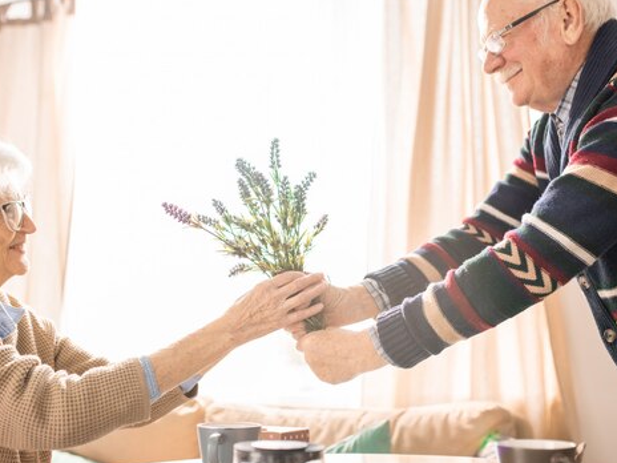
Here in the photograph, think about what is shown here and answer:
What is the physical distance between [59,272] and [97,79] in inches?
40.6

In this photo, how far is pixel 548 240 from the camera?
132cm

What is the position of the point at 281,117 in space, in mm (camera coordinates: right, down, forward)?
(-129, -539, 3684)

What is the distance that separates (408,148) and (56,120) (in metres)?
1.96

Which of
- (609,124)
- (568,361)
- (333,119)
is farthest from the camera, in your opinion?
(333,119)

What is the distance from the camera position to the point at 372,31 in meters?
3.58

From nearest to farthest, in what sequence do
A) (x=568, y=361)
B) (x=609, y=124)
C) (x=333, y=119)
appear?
(x=609, y=124)
(x=568, y=361)
(x=333, y=119)

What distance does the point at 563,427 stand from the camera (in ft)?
9.59

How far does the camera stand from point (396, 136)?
3.34 metres

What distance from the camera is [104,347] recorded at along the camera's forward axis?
12.6 feet

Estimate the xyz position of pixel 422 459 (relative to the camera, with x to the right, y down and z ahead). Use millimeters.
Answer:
(261, 524, 1766)

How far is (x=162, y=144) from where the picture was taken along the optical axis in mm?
3902

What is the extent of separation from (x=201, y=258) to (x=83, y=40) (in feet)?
4.53

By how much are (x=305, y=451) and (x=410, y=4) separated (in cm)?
287

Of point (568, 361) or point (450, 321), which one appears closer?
point (450, 321)

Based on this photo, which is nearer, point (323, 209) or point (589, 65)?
point (589, 65)

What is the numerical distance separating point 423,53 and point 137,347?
1.93 m

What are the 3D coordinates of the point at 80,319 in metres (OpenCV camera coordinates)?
(-1.14, 0.44, 3.88)

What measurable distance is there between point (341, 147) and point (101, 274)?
54.1 inches

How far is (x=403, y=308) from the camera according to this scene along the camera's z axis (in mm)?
1464

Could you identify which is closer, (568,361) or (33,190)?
(568,361)

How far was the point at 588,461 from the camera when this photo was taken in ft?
9.79

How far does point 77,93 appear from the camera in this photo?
4132mm
